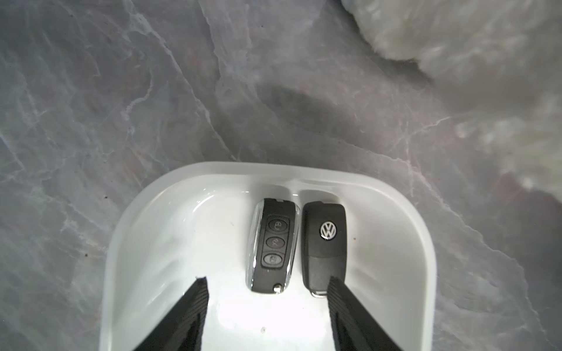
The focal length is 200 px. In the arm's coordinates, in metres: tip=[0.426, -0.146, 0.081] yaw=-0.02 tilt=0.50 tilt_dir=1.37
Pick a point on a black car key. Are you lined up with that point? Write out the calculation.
Black car key: at (325, 229)
Spot straight below the gripper: (266, 253)
Gap right in the image ≈ 0.044 m
Gap up in the image ≈ 0.014 m
Image right, in the arm's axes = (cos(yaw), sin(yaw)) = (cos(-0.02), sin(-0.02)) = (1.000, -0.020)
Image up, in the arm's axes = (-sin(yaw), cos(yaw)) = (0.020, 1.000)
Move = gap right × image right + gap up × image up = 0.044 × (1.000, -0.020) + 0.014 × (0.020, 1.000) = (0.044, 0.013) m
Goal = tip + move = (0.426, -0.146) + (0.044, 0.013) = (0.470, -0.133) m
Length of the move = √(0.044² + 0.013²) = 0.046 m
Lined up (within 0.02 m)? 0.046 ≥ 0.02, so no
